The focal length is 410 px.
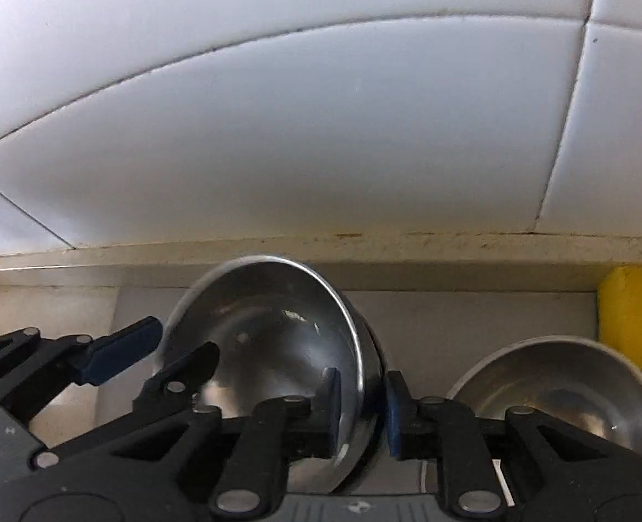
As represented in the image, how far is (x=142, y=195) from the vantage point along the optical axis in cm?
19.3

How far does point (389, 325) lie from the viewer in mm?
230

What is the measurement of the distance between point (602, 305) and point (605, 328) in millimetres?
17

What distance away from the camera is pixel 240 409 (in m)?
0.162

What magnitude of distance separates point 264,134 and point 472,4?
90 millimetres

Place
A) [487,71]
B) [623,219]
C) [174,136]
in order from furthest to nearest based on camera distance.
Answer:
[623,219] > [174,136] > [487,71]

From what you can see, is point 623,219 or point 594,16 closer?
point 594,16

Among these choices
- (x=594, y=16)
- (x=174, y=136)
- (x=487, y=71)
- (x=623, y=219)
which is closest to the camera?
(x=594, y=16)

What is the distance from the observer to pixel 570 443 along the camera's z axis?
0.218 ft

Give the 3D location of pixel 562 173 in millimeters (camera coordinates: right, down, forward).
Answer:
(110, -42, 162)

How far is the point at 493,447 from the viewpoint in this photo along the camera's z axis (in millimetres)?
79

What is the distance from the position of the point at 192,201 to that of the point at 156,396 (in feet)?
0.372

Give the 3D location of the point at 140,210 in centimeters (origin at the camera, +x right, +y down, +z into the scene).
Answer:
(-9.9, -2.8, 20.8)

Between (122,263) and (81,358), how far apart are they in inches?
4.62

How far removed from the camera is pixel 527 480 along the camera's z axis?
6.1 centimetres

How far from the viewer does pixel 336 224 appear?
0.221 m

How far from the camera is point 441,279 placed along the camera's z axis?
22.1 cm

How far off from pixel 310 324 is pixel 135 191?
0.111m

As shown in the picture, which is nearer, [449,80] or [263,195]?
[449,80]

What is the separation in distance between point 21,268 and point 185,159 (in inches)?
8.96

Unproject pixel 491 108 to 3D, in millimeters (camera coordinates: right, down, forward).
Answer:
(60, -56, 131)

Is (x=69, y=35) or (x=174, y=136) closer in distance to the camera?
(x=69, y=35)

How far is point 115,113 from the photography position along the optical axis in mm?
135
